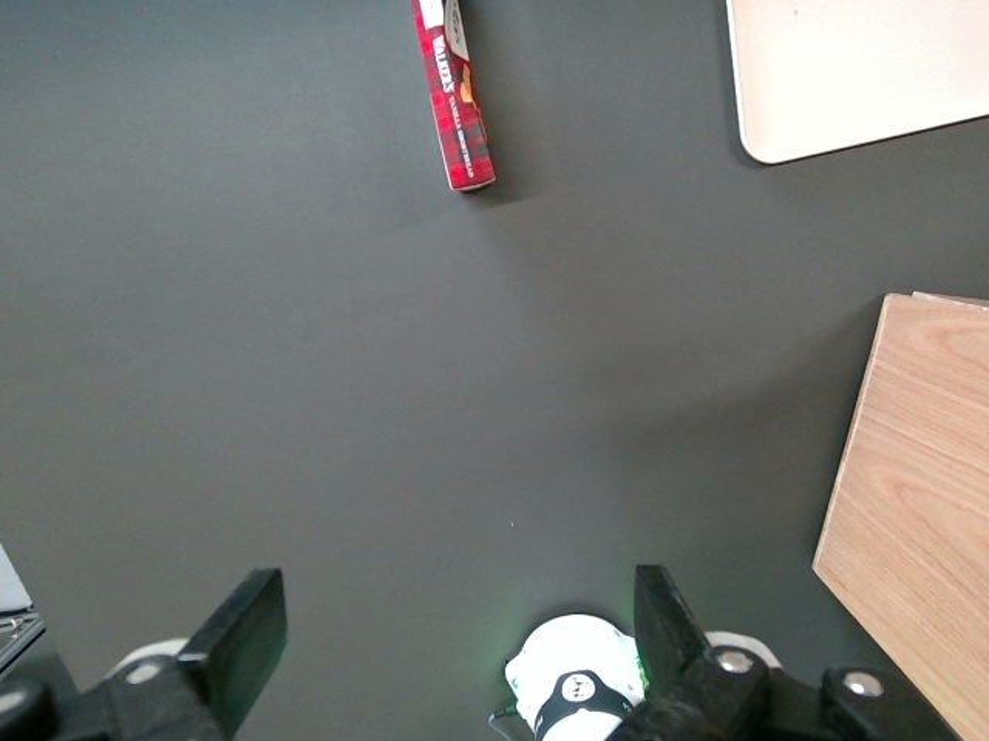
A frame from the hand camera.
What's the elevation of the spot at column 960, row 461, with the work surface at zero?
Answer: 15.7 cm
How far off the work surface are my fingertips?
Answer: 51.4 cm
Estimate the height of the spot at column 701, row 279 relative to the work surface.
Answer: 0.0 cm
